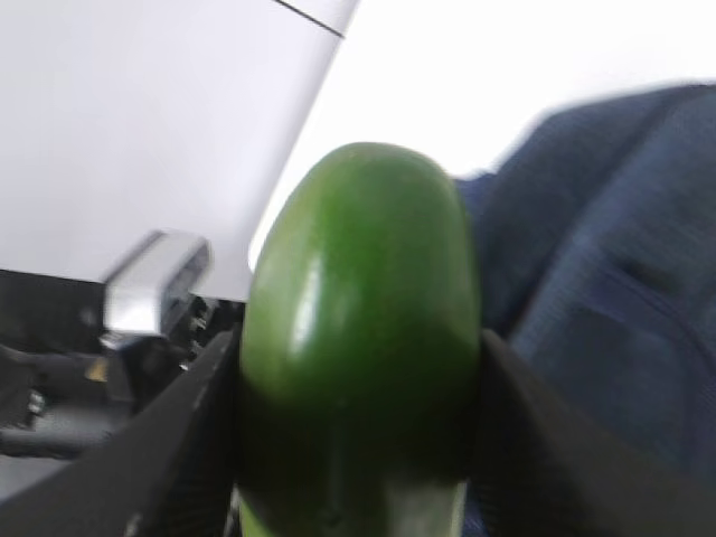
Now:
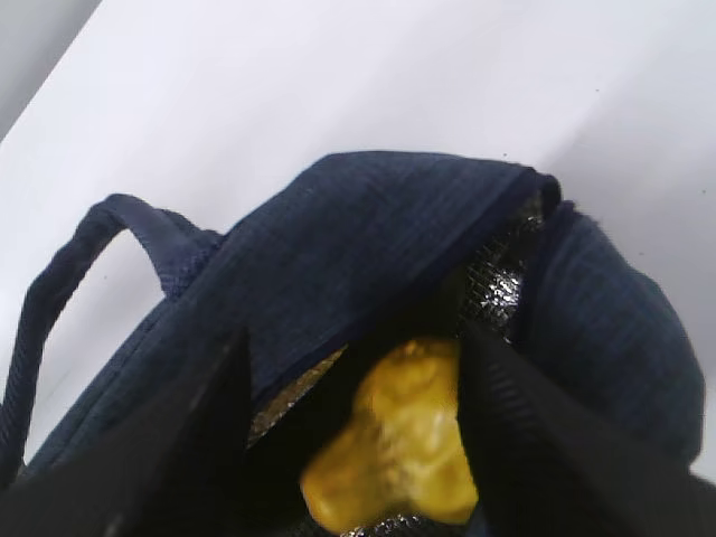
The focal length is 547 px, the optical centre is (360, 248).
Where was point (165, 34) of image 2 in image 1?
[381, 70]
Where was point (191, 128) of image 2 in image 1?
[411, 137]
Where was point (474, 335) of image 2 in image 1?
on the gripper
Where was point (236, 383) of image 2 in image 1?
on the gripper
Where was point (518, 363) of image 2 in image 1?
on the gripper
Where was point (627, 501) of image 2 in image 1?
on the gripper
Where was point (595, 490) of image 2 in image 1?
on the gripper
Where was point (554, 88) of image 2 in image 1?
out of view
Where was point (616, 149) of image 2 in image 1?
out of view
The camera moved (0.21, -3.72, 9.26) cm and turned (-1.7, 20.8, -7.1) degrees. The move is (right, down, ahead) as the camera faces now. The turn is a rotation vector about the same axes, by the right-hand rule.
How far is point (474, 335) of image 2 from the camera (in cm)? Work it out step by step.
Match in image 1: it moves with the camera, so can't triangulate
Depth ≈ 11.2 cm
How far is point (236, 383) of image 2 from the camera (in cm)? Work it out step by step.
Match in image 1: it moves with the camera, so can't triangulate
Depth ≈ 10.5 cm
